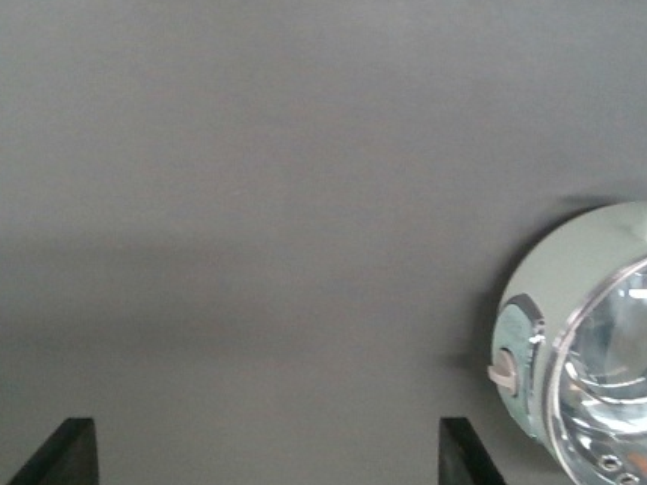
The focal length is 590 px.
the surface at (457, 380) distance from viewpoint: 588 mm
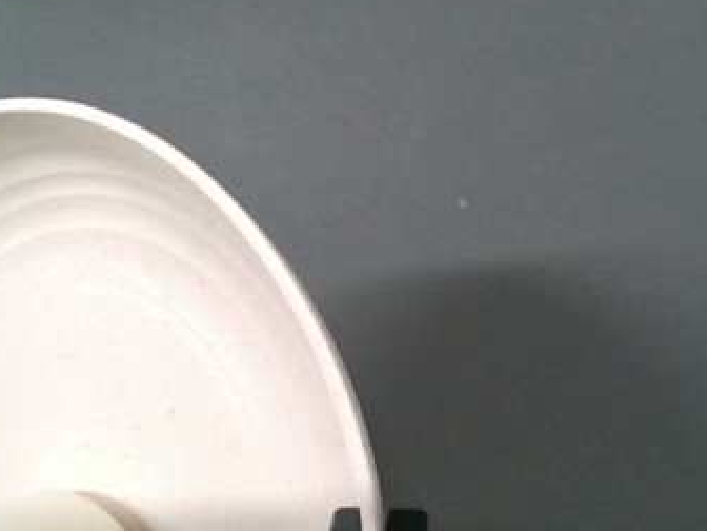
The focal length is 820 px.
the surface at (577, 443) distance from viewpoint: 282 mm
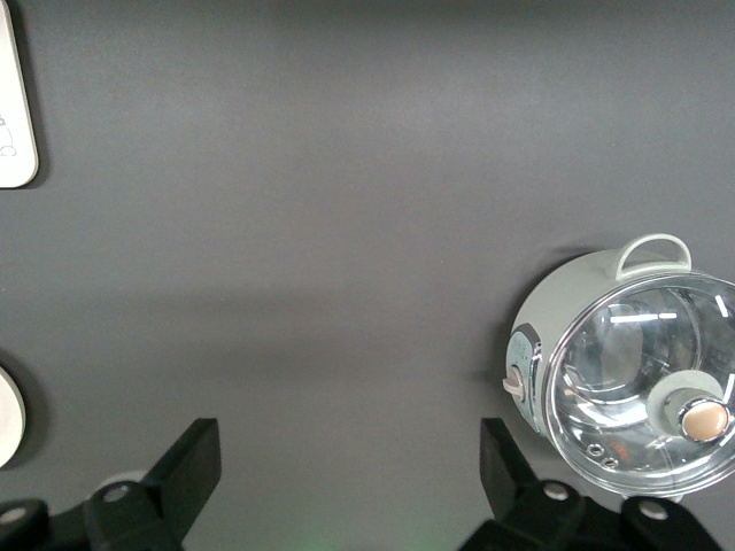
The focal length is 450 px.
the surface at (49, 364) distance from viewpoint: 581 mm
